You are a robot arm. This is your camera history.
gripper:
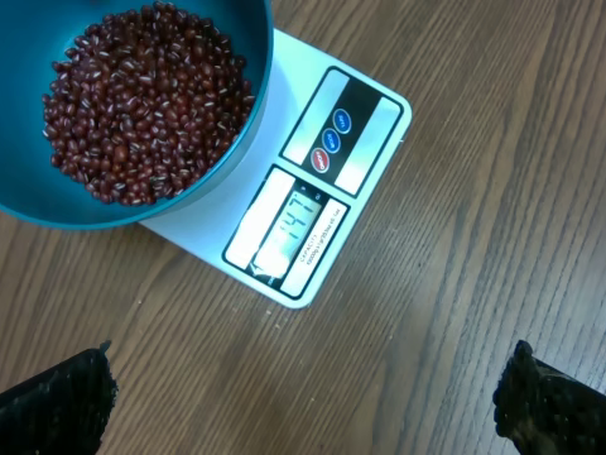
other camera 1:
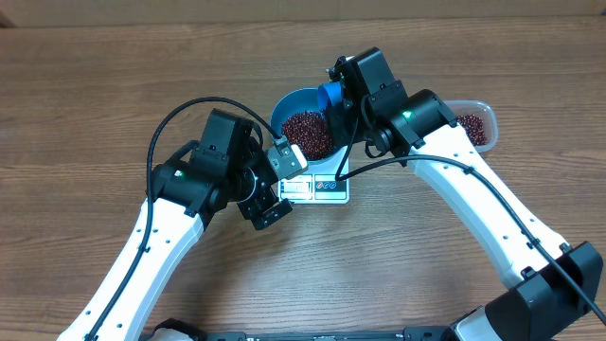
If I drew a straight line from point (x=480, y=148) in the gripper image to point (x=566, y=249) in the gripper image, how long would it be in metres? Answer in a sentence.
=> My estimate is 0.084 meters.
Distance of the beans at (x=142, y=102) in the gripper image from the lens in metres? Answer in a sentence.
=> The depth is 0.227 meters.
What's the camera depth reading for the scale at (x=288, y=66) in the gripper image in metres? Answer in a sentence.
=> It's about 0.261 meters away.
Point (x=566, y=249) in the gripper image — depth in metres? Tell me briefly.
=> 0.254 meters, roughly.
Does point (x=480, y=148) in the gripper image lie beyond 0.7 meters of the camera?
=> No.
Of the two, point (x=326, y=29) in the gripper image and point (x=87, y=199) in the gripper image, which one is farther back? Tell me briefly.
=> Point (x=326, y=29) in the gripper image, I'd say.
